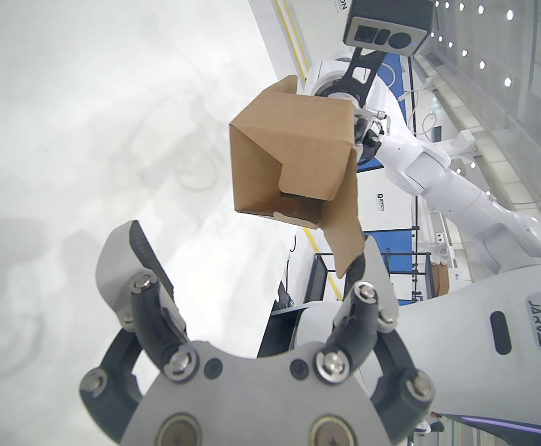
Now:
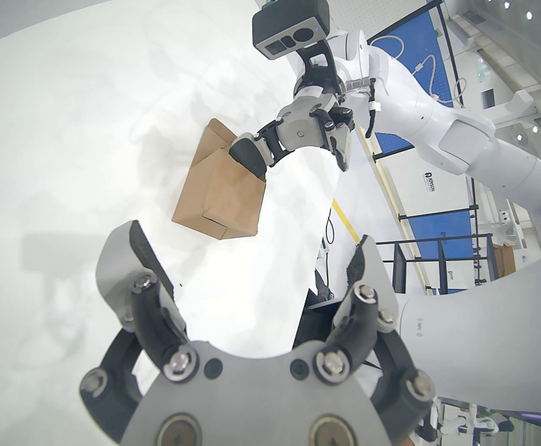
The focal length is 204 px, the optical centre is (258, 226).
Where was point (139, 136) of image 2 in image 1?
[119, 123]
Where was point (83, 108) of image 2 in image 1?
[60, 82]
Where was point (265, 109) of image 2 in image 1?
hidden
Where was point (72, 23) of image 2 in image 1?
out of view
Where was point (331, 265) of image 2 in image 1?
[290, 273]
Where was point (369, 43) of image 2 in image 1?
hidden
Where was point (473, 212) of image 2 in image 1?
[414, 232]
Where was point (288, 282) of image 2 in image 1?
[257, 289]
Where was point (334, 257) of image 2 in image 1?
[294, 265]
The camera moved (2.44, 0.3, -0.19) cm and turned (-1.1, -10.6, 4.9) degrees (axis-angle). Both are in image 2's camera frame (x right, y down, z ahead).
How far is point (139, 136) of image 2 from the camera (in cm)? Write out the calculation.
Same point in image 1: (119, 123)
Lens distortion: too large to triangulate
Estimated depth ≈ 24.4 cm
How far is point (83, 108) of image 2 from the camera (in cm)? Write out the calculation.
Same point in image 1: (60, 82)
Lens distortion: too large to triangulate
Estimated depth ≈ 20.3 cm
